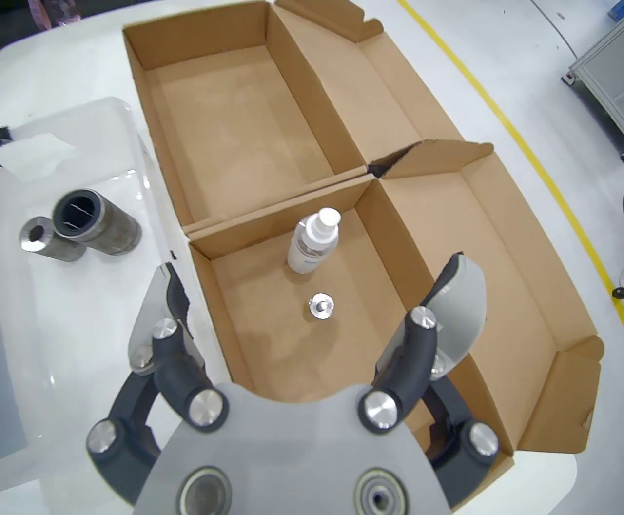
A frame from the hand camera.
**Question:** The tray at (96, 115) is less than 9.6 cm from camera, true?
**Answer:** no

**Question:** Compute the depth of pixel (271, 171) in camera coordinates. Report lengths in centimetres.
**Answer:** 32.2

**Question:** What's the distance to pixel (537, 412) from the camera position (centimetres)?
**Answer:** 23.2

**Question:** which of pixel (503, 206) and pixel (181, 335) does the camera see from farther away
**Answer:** pixel (503, 206)

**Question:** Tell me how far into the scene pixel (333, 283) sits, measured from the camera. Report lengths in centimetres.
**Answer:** 29.3

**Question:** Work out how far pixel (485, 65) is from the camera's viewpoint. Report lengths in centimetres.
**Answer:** 157.0

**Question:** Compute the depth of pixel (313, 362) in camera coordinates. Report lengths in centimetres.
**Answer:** 26.6

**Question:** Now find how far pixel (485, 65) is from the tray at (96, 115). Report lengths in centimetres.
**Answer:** 241.1

